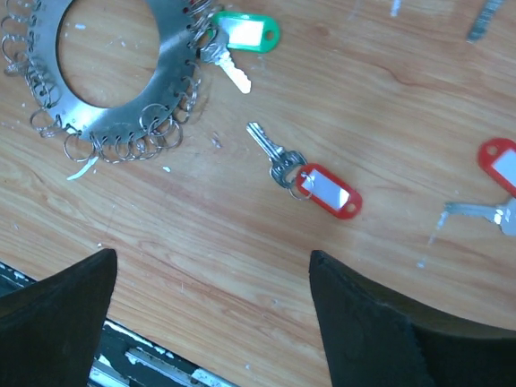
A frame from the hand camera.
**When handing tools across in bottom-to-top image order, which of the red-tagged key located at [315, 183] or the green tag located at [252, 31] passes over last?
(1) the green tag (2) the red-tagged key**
(1)

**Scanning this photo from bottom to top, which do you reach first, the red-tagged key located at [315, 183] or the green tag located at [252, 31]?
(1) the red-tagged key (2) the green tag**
(1)

